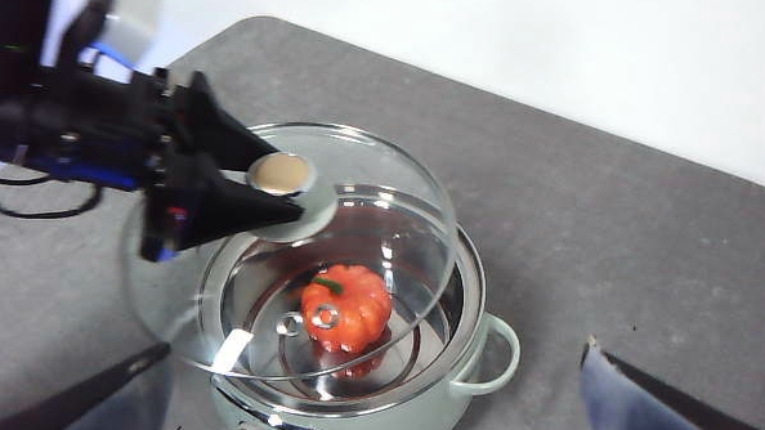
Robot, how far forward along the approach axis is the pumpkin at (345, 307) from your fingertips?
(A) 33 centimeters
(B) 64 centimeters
(A) 33 centimeters
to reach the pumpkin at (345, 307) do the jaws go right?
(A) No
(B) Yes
(A) No
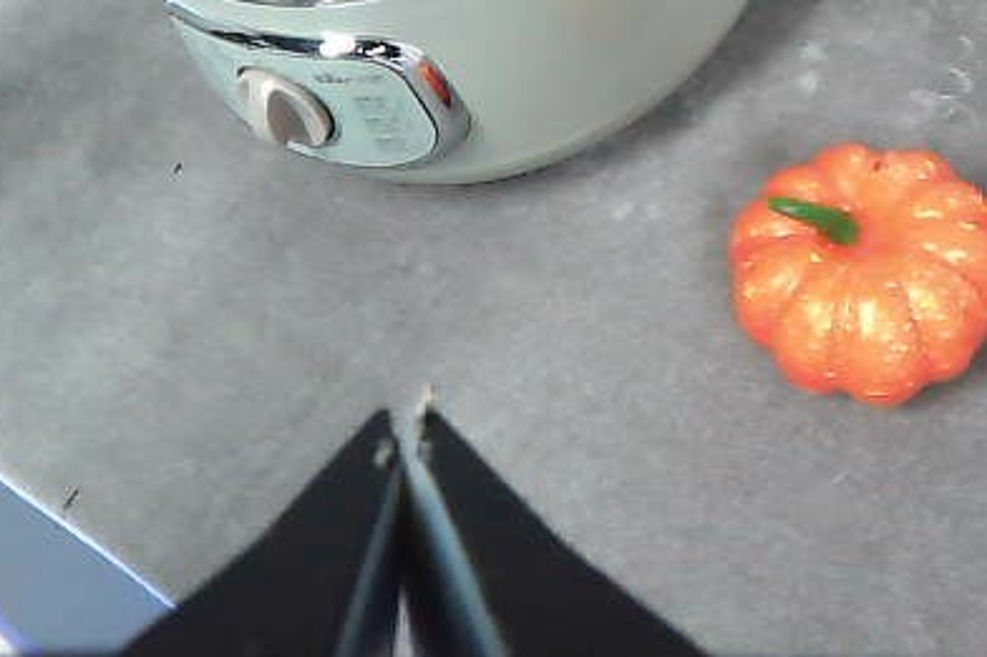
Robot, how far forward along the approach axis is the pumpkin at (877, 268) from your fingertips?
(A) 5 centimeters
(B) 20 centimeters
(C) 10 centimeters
(B) 20 centimeters
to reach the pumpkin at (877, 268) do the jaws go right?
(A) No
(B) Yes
(B) Yes
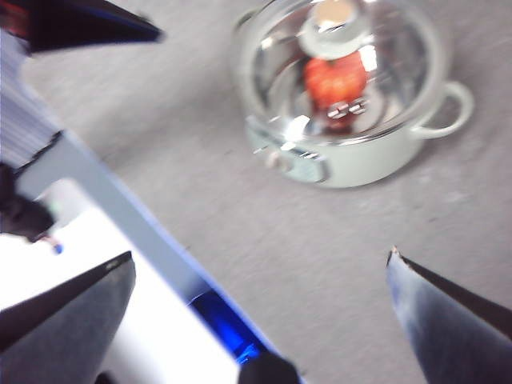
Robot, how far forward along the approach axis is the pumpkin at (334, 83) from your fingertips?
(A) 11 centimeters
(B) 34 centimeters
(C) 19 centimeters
(B) 34 centimeters
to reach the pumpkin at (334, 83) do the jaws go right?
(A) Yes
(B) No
(A) Yes
